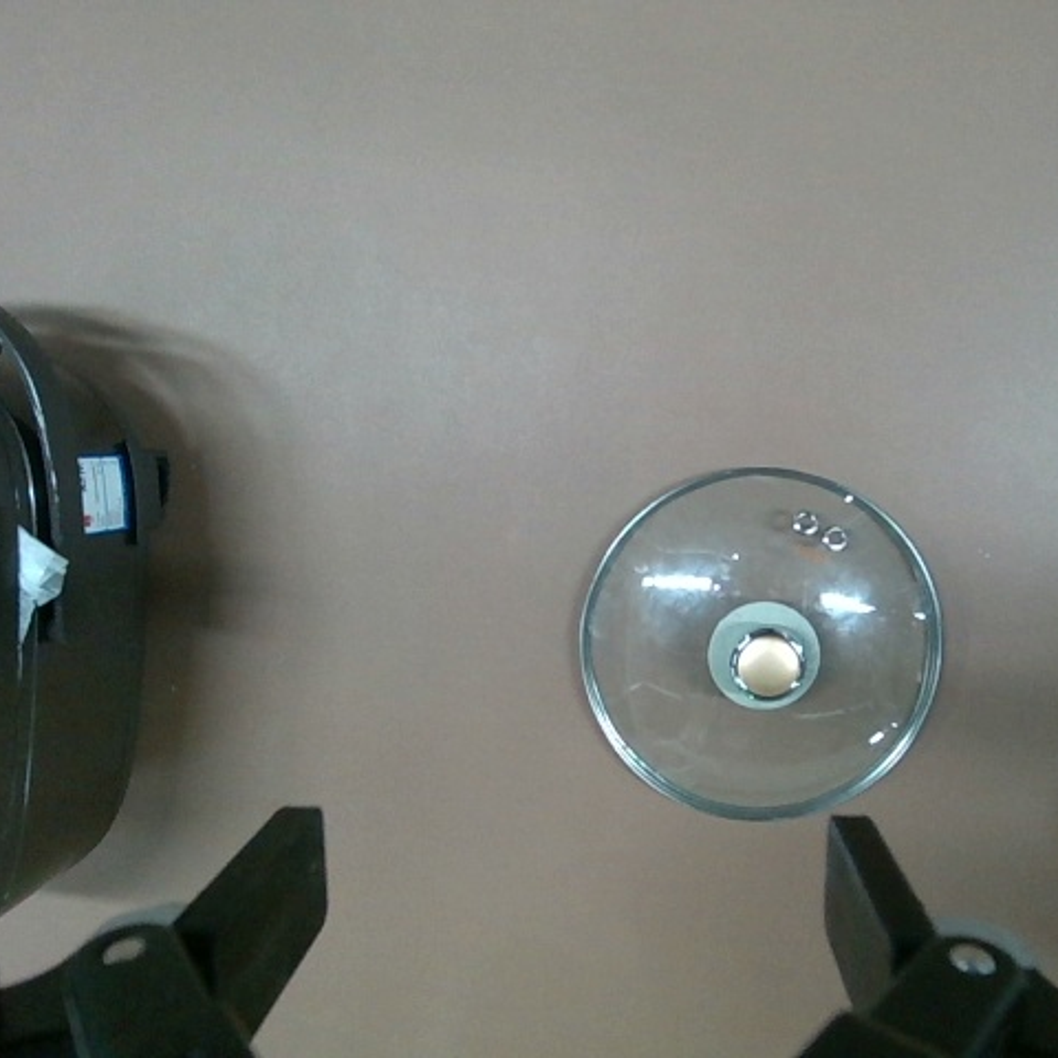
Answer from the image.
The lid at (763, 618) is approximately 24.0 cm in width.
